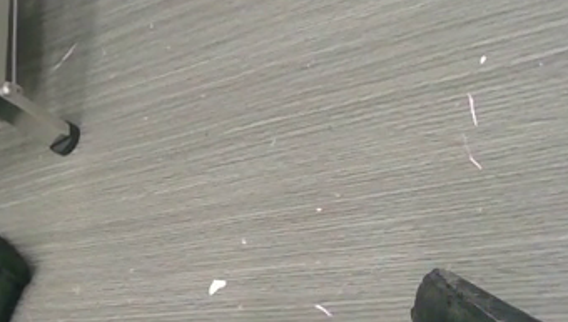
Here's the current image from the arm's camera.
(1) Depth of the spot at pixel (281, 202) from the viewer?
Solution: Approximately 37.2cm
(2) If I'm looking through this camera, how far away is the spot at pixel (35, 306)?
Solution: Approximately 43.9cm
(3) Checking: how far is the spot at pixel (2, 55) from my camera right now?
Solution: Approximately 45.7cm
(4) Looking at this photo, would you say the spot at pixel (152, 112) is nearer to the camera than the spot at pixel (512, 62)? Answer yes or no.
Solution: No
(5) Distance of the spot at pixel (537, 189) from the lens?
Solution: Approximately 30.8cm
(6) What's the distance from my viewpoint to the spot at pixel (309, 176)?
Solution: Approximately 36.9cm
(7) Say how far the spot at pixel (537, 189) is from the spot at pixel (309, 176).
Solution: Approximately 11.0cm
